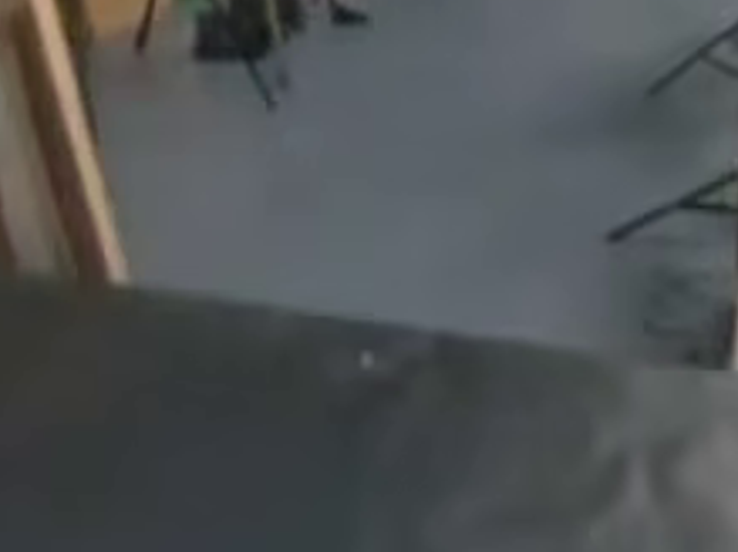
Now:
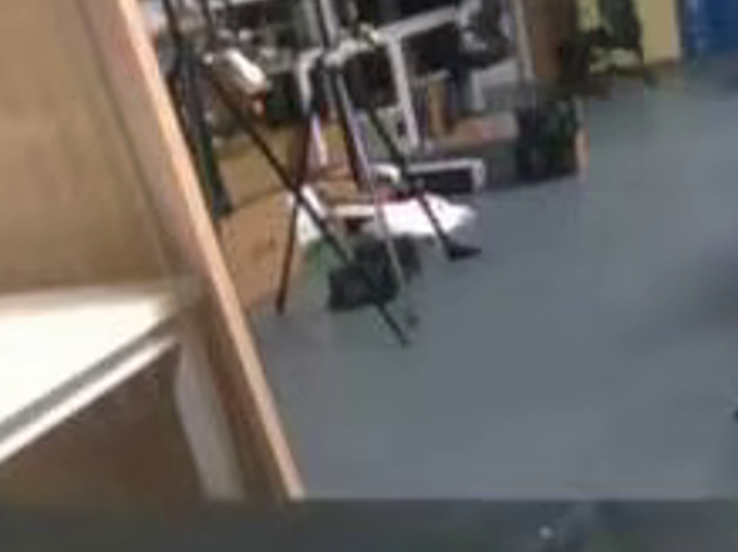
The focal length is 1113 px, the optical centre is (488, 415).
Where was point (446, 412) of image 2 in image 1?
[306, 189]
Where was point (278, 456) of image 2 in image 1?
[96, 217]
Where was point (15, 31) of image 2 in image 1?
out of view
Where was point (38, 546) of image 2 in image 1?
out of view
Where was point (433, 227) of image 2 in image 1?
out of view
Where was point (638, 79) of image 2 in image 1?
out of view
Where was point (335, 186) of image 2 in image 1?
out of view
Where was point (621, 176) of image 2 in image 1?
out of view
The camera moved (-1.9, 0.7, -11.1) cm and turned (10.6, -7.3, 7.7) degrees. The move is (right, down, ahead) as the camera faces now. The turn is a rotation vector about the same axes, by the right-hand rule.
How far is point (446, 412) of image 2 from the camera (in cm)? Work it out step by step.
Match in image 1: (306, 189)
Lens distortion: small
Without the rotation = (306, 189) rotated by (-10.6, 7.3, -7.7) degrees = (437, 415)
Disparity in x = 437 − 446 = -9 px, too small to triangulate
Depth by eye ≈ 294.9 cm
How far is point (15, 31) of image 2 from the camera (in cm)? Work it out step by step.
Match in image 1: out of view, so can't triangulate
Depth by eye ≈ 160.0 cm
